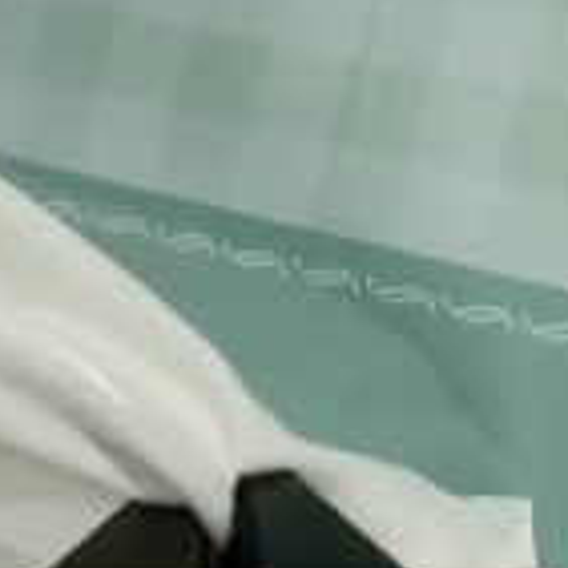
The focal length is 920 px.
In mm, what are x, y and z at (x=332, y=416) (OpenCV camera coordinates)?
(23, 64, 446)

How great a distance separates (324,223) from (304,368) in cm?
7.2

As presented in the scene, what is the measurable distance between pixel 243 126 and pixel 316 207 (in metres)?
0.06

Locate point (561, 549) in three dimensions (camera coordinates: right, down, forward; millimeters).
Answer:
(125, 120, 427)

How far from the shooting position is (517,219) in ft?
1.46

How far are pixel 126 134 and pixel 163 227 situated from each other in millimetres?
54

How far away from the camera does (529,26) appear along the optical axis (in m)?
0.45

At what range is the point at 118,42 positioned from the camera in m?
0.48

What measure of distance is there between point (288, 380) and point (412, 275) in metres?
0.08

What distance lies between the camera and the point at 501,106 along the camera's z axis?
0.45m

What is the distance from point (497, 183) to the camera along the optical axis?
0.45 m

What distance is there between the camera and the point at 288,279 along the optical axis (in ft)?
1.50

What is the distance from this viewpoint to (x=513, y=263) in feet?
1.46

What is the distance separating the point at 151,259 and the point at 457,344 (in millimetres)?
157

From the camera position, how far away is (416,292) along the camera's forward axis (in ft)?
1.47

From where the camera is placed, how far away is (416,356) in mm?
446

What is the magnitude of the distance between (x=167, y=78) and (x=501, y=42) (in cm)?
16.7

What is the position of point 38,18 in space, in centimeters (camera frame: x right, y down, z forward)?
(-13.2, -14.3, 48.9)
